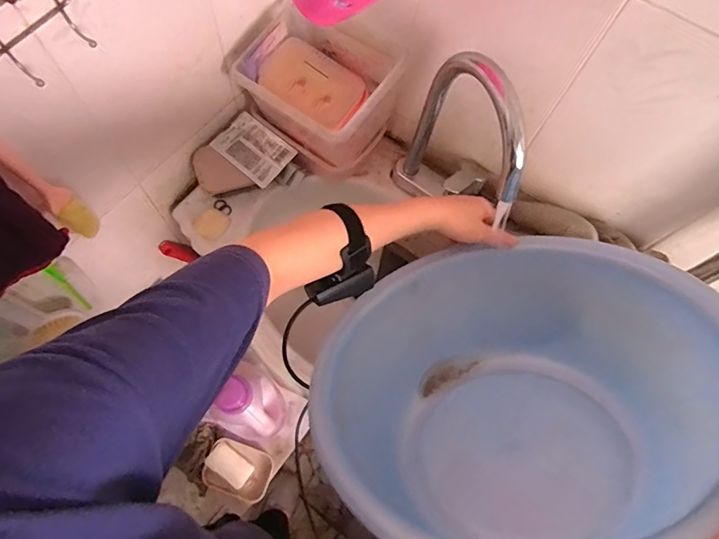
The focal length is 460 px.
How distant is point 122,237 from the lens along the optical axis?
25.48 inches

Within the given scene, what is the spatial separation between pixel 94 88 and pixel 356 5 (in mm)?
291

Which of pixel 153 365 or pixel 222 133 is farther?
pixel 222 133

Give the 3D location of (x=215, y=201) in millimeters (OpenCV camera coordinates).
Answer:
(-224, -105, 699)

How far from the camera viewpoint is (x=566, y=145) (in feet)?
1.877

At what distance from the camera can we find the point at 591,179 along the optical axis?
0.588 meters

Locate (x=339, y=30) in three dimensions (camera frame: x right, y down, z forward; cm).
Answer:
(-2.8, -33.0, 63.3)

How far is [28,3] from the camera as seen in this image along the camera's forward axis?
0.369 m

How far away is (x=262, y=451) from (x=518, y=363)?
0.585 meters

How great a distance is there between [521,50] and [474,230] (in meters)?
0.200

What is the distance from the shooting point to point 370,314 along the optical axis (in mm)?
568

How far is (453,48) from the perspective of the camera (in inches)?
21.81

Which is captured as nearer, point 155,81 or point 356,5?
point 356,5

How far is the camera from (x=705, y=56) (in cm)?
41.3

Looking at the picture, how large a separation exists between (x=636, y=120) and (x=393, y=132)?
1.152 ft

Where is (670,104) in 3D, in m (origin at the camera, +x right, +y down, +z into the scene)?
(0.297, -0.158, 0.461)

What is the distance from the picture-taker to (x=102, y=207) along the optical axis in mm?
588

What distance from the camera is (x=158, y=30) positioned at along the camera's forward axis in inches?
19.41

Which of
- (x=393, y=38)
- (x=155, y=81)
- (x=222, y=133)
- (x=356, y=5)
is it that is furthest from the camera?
(x=222, y=133)

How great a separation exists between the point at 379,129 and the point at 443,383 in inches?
14.90

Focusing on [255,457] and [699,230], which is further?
[255,457]

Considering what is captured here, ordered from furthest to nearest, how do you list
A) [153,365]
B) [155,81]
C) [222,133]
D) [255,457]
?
[255,457], [222,133], [155,81], [153,365]

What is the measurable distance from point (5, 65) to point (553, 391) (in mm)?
654
